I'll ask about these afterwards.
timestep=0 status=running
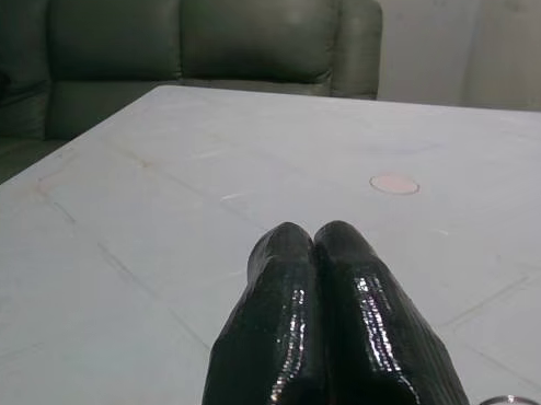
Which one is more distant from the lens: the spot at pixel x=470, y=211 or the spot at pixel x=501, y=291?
the spot at pixel x=470, y=211
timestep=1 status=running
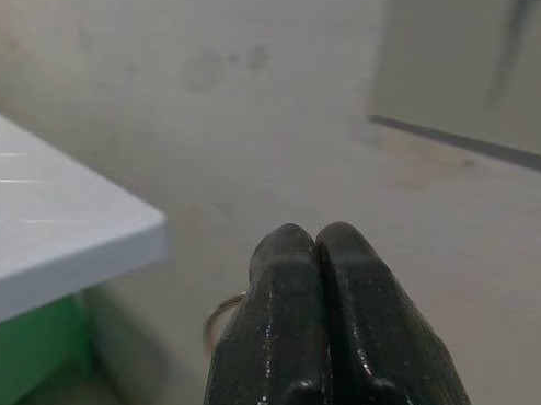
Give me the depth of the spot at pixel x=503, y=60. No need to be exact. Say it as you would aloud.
twenty-nine centimetres
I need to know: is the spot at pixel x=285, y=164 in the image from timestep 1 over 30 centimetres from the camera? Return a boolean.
true
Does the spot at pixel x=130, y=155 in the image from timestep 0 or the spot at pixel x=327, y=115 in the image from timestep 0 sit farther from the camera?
the spot at pixel x=327, y=115 in the image from timestep 0
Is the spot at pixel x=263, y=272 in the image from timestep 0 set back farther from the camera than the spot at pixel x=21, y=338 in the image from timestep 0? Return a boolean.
false
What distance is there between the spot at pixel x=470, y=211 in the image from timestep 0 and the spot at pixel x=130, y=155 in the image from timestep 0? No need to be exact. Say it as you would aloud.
thirty-five centimetres
